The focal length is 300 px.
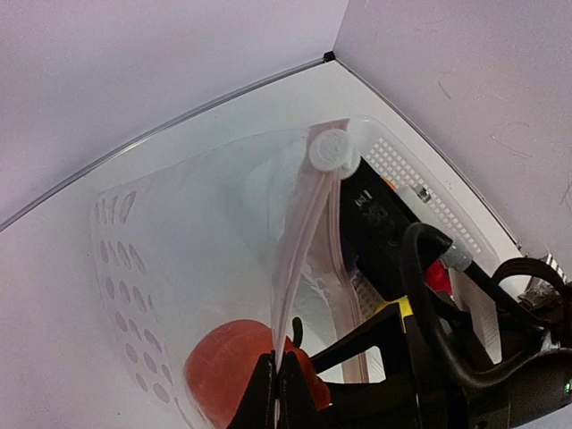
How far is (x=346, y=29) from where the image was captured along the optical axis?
65.0 cm

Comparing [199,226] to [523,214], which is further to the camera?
[523,214]

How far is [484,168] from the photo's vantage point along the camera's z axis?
55.7cm

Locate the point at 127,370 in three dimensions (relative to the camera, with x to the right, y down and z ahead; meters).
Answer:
(-0.206, 0.221, 0.342)

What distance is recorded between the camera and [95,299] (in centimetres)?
37.6

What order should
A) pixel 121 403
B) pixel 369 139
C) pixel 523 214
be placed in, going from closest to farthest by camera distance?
pixel 121 403
pixel 369 139
pixel 523 214

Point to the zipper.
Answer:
(304, 241)

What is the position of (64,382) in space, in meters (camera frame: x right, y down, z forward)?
(-0.305, 0.248, 0.312)

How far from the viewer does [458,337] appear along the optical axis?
0.336 feet

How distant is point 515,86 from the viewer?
16.24 inches

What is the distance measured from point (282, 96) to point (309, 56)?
176mm

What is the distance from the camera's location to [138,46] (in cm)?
38.5

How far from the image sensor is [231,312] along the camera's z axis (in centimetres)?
40.1

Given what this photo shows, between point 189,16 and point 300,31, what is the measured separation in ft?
0.930

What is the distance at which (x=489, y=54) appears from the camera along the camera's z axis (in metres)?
0.421

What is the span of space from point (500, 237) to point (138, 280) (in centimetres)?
70.1

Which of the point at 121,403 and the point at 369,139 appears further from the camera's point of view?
the point at 369,139

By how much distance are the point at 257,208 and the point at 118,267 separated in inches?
9.22
